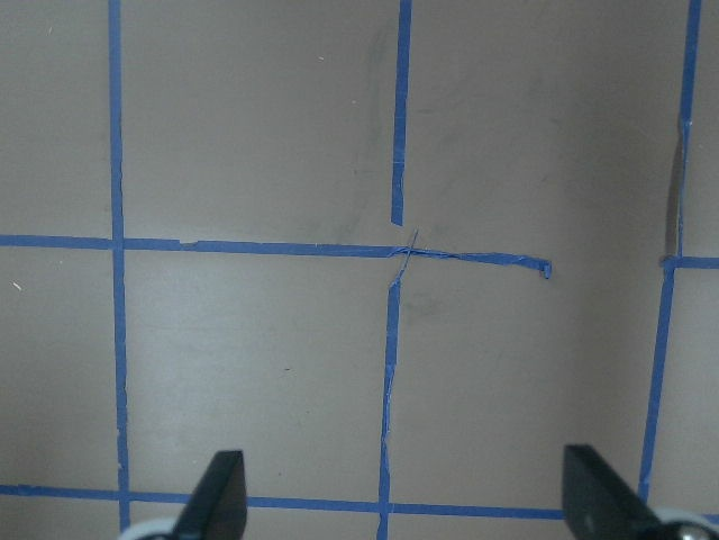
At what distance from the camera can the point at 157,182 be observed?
44.7cm

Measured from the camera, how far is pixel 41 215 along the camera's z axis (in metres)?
0.453

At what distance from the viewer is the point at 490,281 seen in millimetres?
452

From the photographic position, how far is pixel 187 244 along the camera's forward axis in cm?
45.4

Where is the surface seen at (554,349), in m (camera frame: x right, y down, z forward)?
(0.170, 0.068, 0.459)

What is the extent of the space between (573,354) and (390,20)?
12.76 inches

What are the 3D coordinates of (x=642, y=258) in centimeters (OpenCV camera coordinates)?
(24.1, -1.2, 44.6)

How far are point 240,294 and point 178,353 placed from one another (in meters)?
0.080

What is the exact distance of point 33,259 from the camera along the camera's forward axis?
0.458 metres

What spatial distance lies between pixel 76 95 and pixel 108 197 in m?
0.088

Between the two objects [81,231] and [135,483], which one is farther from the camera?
[135,483]

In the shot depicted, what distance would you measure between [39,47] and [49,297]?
21.3cm

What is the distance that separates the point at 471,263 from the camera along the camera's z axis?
450 mm

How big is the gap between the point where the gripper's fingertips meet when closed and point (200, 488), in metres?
0.063

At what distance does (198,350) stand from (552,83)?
37.9 cm

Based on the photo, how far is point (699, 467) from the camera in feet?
1.541

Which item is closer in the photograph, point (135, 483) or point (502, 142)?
point (502, 142)

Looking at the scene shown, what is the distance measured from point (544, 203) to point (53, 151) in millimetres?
421

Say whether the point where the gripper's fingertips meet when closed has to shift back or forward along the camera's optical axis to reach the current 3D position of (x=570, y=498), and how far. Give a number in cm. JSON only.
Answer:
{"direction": "back", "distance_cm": 2.0}

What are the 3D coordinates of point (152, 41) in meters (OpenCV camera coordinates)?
(-0.173, -0.192, 0.432)

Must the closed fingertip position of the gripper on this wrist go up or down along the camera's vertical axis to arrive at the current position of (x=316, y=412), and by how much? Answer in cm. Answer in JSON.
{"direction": "down", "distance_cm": 6.9}

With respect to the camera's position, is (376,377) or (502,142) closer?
(502,142)

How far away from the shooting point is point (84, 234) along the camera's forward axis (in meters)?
0.455

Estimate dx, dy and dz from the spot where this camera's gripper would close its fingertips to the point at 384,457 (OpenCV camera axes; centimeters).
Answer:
(0.9, 11.1, 31.5)

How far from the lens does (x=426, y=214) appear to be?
44.6cm
